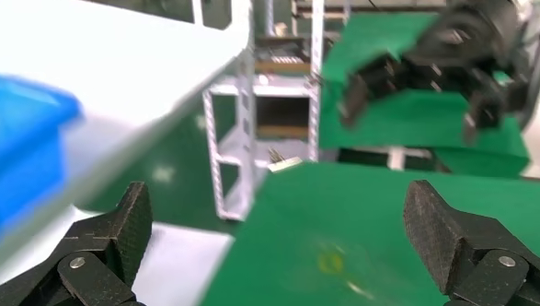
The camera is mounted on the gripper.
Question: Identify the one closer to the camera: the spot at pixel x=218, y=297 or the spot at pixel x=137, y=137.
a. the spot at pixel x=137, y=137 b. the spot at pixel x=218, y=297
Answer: a

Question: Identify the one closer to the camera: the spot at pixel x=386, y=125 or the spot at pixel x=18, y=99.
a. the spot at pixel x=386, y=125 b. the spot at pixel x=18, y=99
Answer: b

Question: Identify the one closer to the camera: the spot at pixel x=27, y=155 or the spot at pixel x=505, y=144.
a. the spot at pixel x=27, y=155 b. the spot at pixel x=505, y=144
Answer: a

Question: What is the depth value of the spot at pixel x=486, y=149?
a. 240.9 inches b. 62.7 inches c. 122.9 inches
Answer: b

